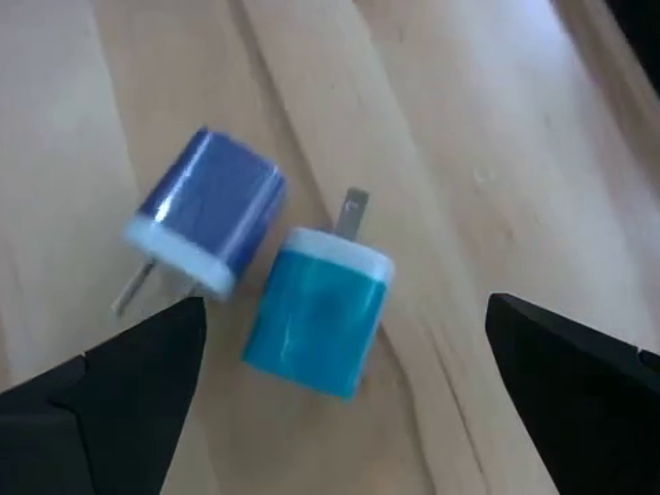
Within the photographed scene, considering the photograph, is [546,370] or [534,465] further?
[534,465]

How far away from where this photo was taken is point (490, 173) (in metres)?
0.151

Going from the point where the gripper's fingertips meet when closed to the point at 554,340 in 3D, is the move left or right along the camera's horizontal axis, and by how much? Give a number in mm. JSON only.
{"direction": "right", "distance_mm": 34}

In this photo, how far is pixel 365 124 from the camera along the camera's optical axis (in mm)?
149

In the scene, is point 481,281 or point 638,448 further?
point 481,281

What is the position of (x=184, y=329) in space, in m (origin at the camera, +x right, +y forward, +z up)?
(-0.030, 0.092, -0.017)

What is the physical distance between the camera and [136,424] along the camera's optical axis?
7.3cm

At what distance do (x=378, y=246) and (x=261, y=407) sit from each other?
0.059 m

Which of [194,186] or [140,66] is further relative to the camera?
[140,66]

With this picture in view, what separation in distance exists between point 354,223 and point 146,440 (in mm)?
85

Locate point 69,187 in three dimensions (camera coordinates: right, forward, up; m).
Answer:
(-0.079, 0.132, 0.018)

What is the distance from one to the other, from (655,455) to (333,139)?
0.114m

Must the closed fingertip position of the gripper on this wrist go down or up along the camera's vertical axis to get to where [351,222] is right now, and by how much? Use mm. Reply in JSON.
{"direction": "up", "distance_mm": 26}

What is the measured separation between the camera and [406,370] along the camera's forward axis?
0.133 meters

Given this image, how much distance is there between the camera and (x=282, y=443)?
124 mm

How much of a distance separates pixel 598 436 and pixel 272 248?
0.302 feet

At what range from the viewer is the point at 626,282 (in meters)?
0.149

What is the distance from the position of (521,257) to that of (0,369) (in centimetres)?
15.7

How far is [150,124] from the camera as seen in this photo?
0.458 ft

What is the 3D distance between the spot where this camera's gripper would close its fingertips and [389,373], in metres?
0.031

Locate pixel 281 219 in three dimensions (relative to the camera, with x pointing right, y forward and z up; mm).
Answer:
(-15, 138, 9)

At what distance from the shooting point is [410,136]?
15.0 centimetres

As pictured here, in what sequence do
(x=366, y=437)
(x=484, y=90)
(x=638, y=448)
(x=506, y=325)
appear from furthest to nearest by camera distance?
(x=484, y=90)
(x=366, y=437)
(x=506, y=325)
(x=638, y=448)

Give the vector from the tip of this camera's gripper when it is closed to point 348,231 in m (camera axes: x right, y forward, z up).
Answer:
(-0.001, 0.029, 0.023)

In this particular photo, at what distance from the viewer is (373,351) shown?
13.2 centimetres

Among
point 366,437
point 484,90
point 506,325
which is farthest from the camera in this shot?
point 484,90

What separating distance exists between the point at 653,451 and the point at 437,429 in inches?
2.83
